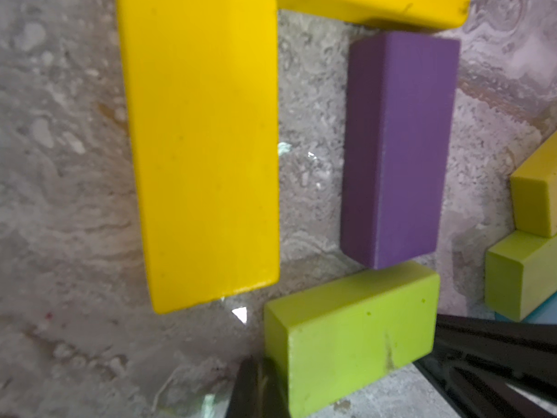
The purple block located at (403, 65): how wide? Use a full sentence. The real-world width of the purple block located at (403, 65) is close to 31 mm.
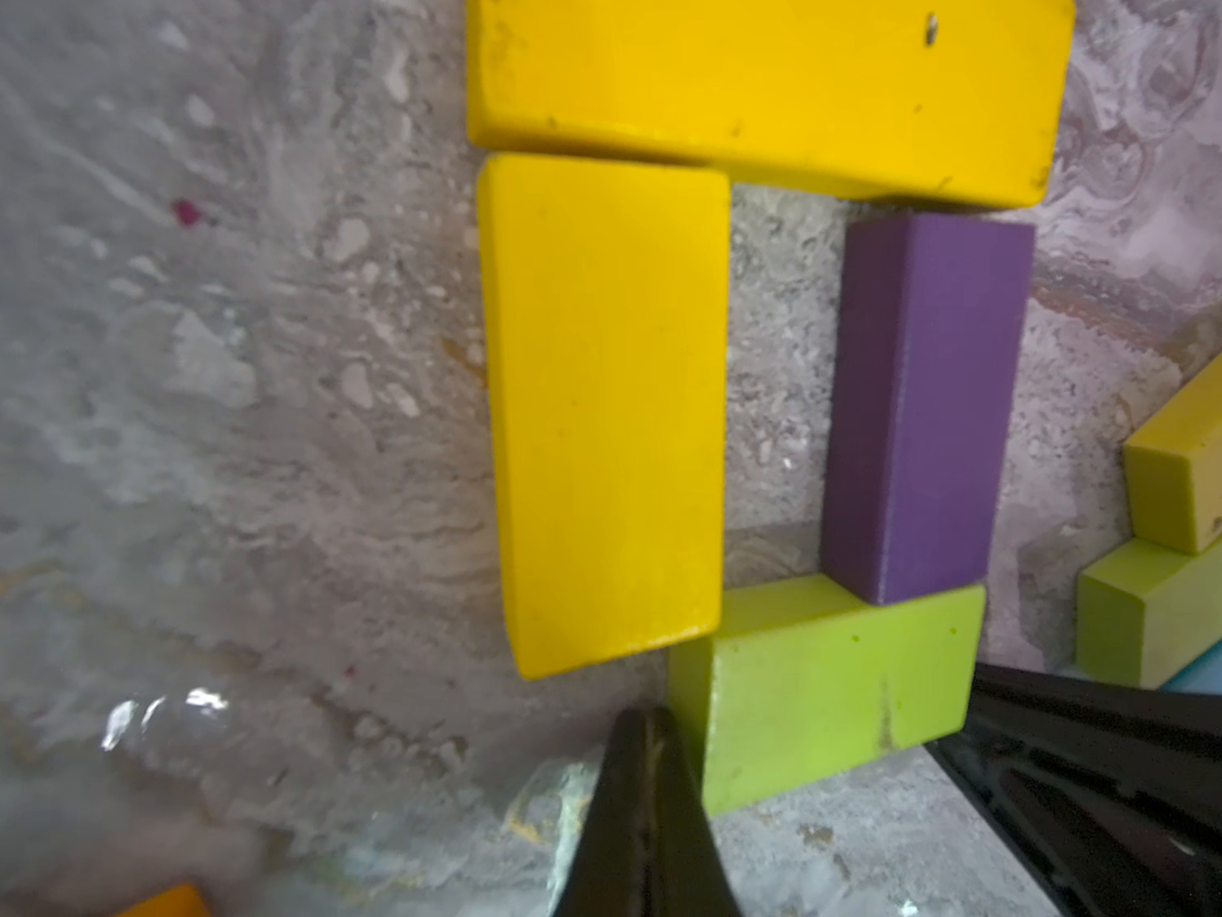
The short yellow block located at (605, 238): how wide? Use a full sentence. The real-world width of the short yellow block located at (605, 238) is close to 30 mm.
